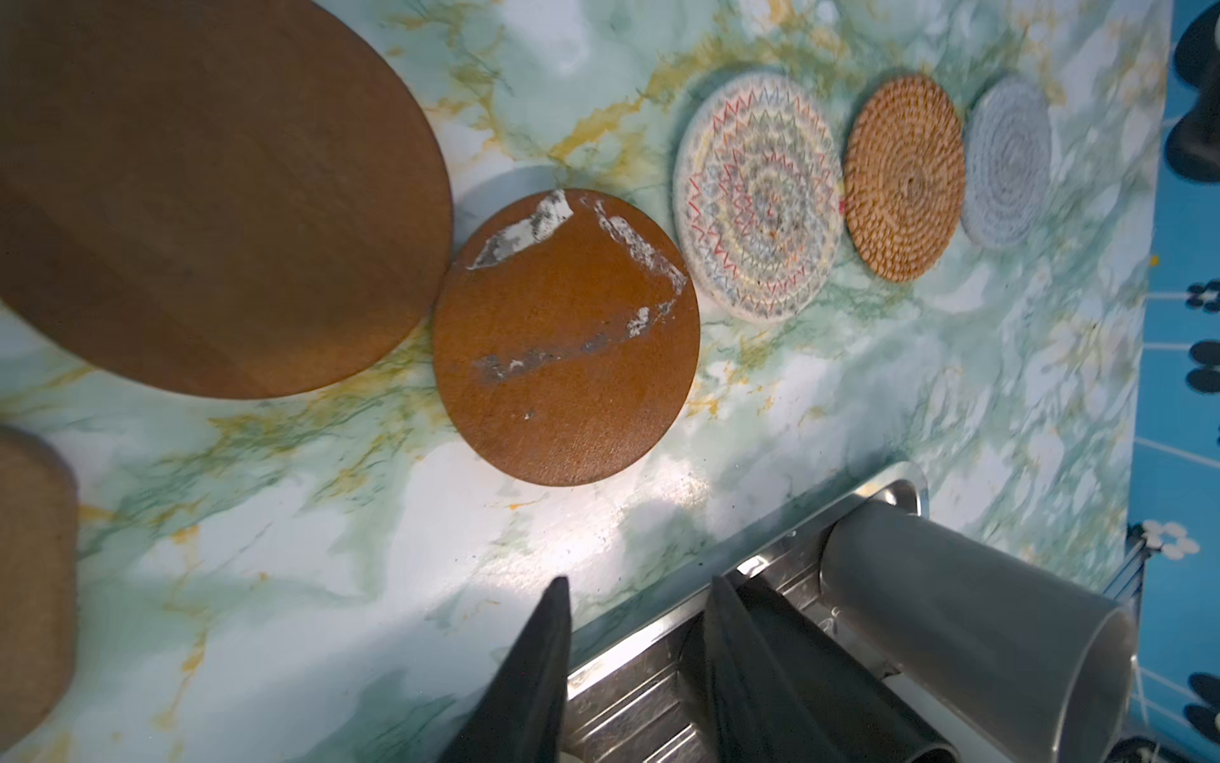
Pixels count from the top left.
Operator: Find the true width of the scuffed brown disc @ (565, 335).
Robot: 107 millimetres
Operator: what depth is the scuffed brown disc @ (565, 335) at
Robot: 164 millimetres
